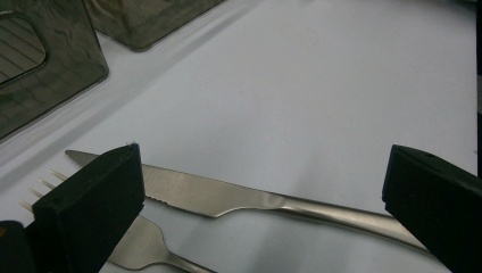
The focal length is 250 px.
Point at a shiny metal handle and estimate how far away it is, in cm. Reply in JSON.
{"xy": [380, 224], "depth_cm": 13.7}
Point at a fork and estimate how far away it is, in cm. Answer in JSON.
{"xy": [141, 251], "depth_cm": 11.8}
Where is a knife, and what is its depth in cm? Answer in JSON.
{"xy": [209, 197], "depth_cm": 13.8}
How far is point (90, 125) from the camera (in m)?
0.160
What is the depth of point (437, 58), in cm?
25.3
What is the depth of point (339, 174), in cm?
15.7
